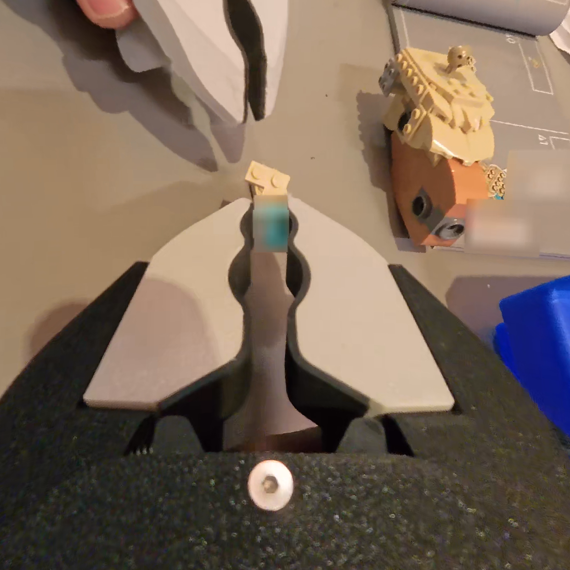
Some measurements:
How far off is the grey table located at <43, 171> from whoever took this picture?
About 15.8 cm

Which one is farther, camera-wise: pixel <241, 57> or pixel <15, 516>?
Pixel <241, 57>

Which of pixel <289, 425> and the small tan plate located at <268, 178> is at the greater distance from the camera?
Pixel <289, 425>

Looking at this photo, what's the depth of pixel <106, 377>?
About 6.9 cm

Which has the larger depth value, pixel <337, 217> or pixel <553, 345>?
Pixel <337, 217>

From where this photo was taken, how far away is pixel <76, 295>?
About 15.1 cm

Compute the norm of the vector from the grey table located at <43, 171> to the small tan plate located at <268, 178>.
About 10.8 cm

